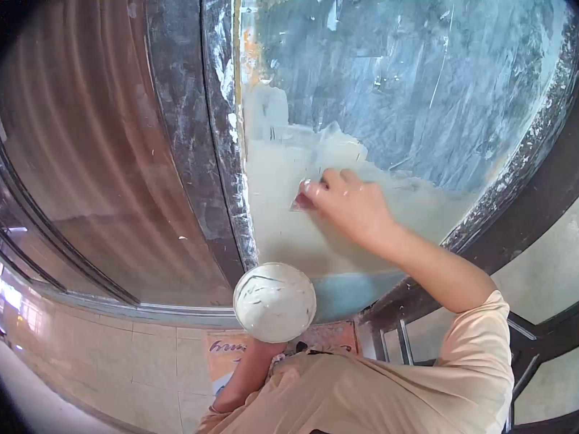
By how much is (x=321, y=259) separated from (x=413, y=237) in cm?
37.8

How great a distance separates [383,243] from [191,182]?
0.318 meters

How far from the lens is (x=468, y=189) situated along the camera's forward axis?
0.401 meters

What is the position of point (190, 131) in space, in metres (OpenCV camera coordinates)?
(-0.141, -0.121, 0.276)

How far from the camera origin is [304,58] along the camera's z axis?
20.4 centimetres

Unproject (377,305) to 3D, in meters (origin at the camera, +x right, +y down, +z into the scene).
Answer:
(0.485, 0.498, 1.103)

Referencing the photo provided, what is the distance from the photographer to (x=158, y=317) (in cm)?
110.9

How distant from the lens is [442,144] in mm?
304

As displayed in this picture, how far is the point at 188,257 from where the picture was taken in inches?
41.29

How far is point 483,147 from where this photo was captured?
301 millimetres

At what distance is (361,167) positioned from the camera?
34.3 centimetres

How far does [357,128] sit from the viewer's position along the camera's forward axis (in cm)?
28.5

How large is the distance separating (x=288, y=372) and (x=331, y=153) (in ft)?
1.280

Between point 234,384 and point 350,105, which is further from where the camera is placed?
point 234,384

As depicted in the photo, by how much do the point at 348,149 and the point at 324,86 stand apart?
11.0cm

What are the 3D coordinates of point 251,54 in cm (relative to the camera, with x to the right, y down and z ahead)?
(-4.5, -18.1, 19.6)

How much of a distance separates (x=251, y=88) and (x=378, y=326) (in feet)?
4.538

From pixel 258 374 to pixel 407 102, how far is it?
0.534 meters

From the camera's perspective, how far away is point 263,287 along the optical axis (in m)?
0.406

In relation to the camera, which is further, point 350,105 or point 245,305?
point 245,305
